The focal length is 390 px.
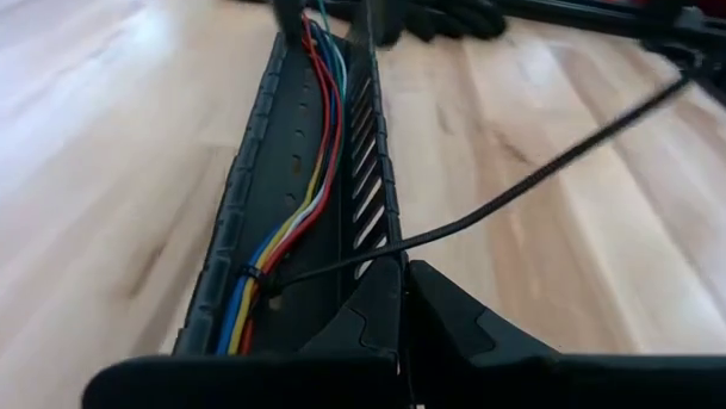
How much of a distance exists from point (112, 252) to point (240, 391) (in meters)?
0.177

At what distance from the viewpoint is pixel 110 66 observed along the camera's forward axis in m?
0.272

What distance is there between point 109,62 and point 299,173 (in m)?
0.191

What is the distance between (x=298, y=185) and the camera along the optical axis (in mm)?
185

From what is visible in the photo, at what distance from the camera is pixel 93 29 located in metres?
0.301

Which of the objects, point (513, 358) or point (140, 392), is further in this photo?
point (513, 358)

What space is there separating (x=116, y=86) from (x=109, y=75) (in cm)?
1.5

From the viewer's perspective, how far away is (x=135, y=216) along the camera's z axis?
7.61 inches

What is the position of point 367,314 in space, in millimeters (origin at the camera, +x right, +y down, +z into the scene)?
(1, 20, 71)

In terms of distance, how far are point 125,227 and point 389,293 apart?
0.530 feet

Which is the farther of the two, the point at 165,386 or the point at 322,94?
the point at 322,94

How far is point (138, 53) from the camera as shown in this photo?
0.946ft

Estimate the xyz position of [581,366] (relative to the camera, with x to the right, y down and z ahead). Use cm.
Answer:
(2.0, 1.5, 3.4)

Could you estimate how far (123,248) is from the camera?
0.180 meters

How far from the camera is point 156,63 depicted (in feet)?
0.926

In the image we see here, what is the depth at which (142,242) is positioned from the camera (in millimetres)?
184

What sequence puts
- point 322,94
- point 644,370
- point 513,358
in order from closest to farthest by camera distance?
1. point 644,370
2. point 513,358
3. point 322,94

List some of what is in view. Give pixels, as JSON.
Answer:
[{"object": "cables", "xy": [299, 221]}, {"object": "long black slotted plastic duct", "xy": [244, 198]}, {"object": "thin dark plastic ziptie", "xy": [525, 190]}]
